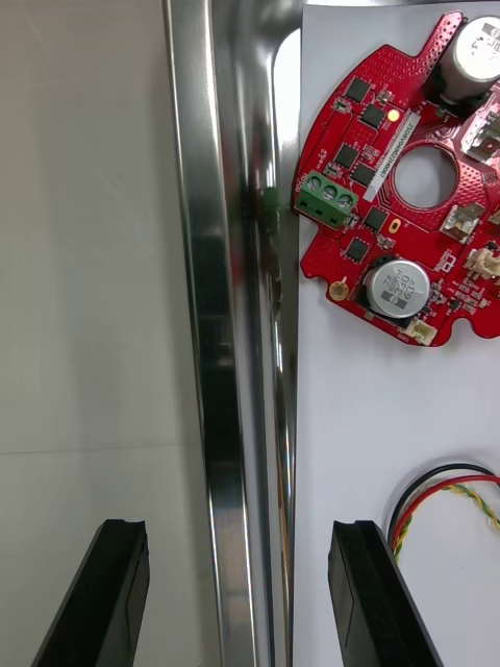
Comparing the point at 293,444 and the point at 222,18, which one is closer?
the point at 222,18

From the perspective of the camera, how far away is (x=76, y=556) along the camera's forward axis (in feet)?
0.495

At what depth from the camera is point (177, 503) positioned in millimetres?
148

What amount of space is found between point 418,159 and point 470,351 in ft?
0.216

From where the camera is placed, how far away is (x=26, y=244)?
12.8cm

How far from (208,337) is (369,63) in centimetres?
9.4

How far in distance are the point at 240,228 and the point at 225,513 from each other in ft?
0.260

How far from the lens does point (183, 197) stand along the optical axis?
0.098 meters

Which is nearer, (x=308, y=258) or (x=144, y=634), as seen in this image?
(x=308, y=258)

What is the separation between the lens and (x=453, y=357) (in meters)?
0.140

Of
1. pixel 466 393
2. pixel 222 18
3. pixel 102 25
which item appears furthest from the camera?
pixel 466 393

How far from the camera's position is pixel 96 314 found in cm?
13.4

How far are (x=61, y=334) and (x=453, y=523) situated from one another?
0.512 ft

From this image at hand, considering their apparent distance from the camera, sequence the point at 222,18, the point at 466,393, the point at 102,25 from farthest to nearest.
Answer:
the point at 466,393 → the point at 102,25 → the point at 222,18

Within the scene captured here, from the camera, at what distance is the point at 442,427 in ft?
0.475

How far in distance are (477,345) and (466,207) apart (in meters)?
0.048

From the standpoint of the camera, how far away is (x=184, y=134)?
95mm

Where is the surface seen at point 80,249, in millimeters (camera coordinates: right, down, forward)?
(-51, -26, 130)

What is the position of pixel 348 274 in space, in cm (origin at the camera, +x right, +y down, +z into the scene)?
(3.3, -1.8, 12.7)

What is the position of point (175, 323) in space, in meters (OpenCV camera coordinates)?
(-0.022, -0.003, 0.135)

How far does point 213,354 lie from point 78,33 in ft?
0.334

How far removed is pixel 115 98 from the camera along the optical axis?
0.122 m
